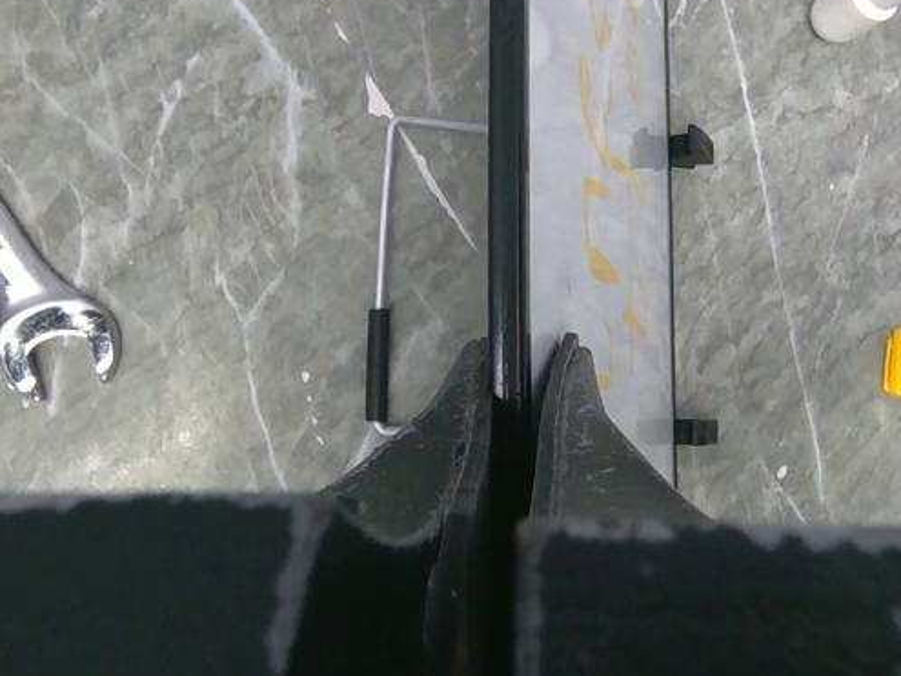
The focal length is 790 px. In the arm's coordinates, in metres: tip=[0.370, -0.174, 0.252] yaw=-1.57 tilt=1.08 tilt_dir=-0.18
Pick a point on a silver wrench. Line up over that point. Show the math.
Silver wrench: pixel (48, 310)
Where the gripper would land: (385, 382)
Gap right in the image ≈ -0.140 m
Gap up in the image ≈ 0.026 m
Image right, in the arm's axes = (cos(yaw), sin(yaw)) = (cos(-1.57), sin(-1.57)) = (0.001, -1.000)
Image up, in the arm's axes = (-sin(yaw), cos(yaw)) = (1.000, 0.001)
Move = gap right * image right + gap up * image up = -0.140 * (0.001, -1.000) + 0.026 * (1.000, 0.001) = (0.026, 0.140) m
New position = tip + move = (0.370, -0.174) + (0.026, 0.140) = (0.396, -0.034) m
Distance to move = sqrt(0.026^2 + 0.140^2) = 0.142 m
Lined up to begin with (within 0.02 m)? 0.142 >= 0.02, so no
